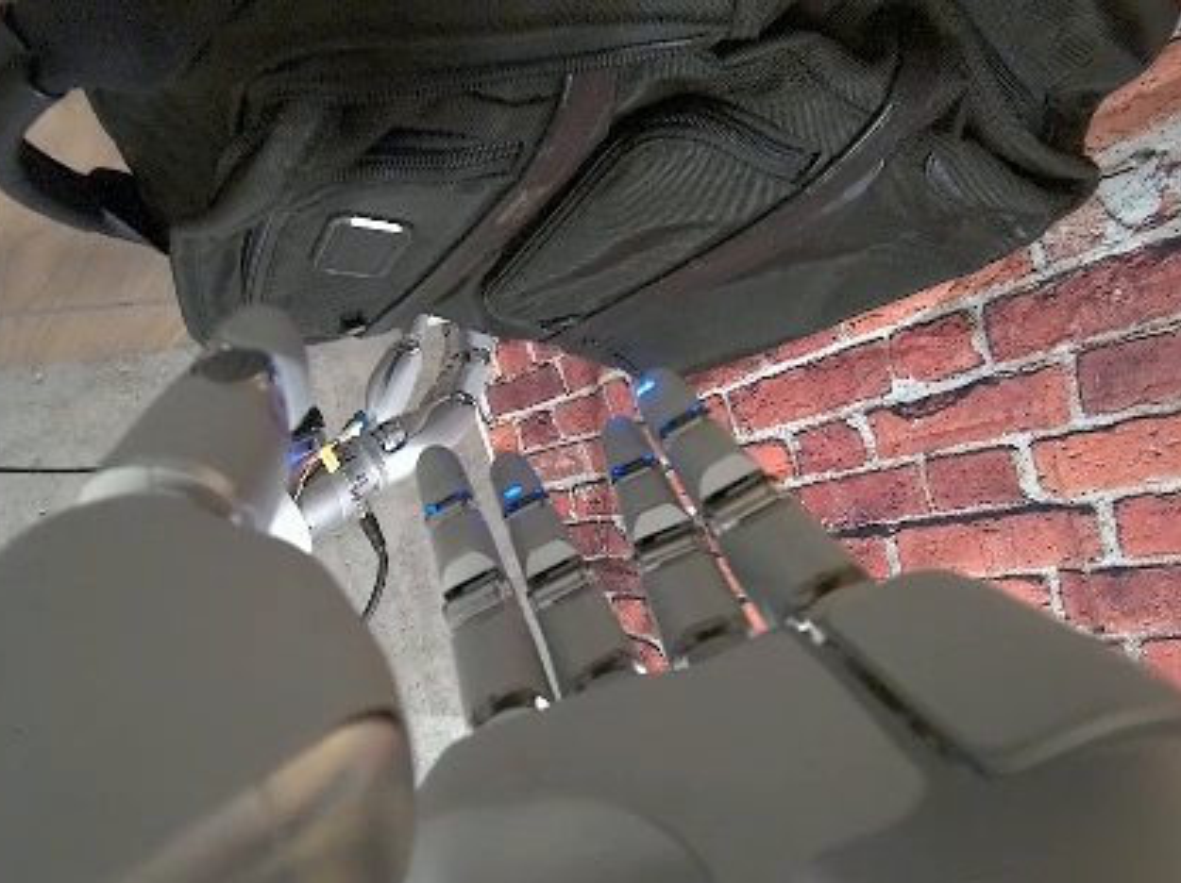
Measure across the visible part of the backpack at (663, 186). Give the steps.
True size: about 45.5 cm
Opposite edges: (4, 186), (1091, 186)
Apparent size = 1091 - 4 = 1087 px
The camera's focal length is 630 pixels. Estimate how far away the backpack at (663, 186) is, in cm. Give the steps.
Distance from the camera = focal length * true size / apparent size = 630 * 45.5 / 1087 = 26.4 cm
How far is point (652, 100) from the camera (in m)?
0.248
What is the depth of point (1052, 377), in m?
0.613
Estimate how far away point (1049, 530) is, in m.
0.651
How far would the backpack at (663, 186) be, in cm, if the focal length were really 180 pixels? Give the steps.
Distance from the camera = focal length * true size / apparent size = 180 * 45.5 / 1087 = 7.5 cm
